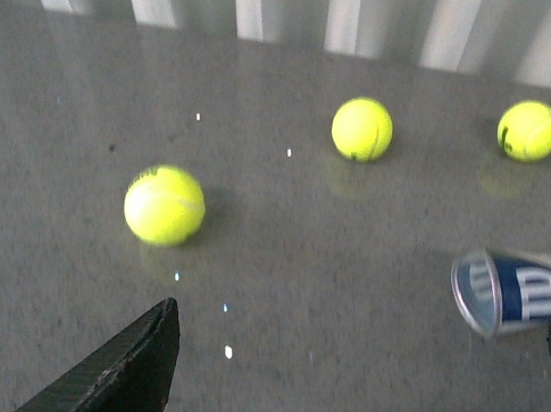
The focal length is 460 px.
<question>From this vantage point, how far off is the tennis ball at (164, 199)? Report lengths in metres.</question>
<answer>approximately 0.376 m</answer>
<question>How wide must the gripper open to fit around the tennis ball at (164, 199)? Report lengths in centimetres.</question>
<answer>approximately 6.6 cm</answer>
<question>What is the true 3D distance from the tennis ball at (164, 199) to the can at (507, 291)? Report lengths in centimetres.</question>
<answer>approximately 28.0 cm</answer>
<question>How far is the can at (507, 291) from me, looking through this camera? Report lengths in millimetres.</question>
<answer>approximately 335 mm</answer>
